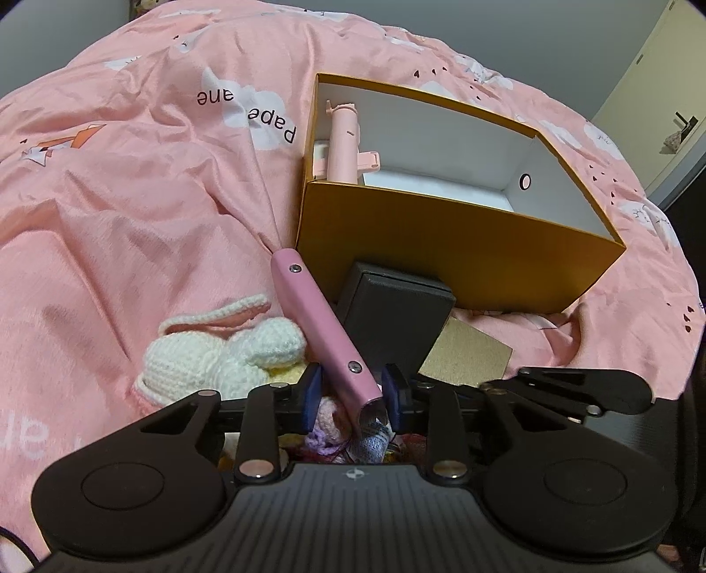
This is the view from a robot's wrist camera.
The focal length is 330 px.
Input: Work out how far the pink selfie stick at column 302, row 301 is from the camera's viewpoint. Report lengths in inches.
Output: 6.1in
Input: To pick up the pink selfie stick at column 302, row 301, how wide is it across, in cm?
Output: 1.8cm
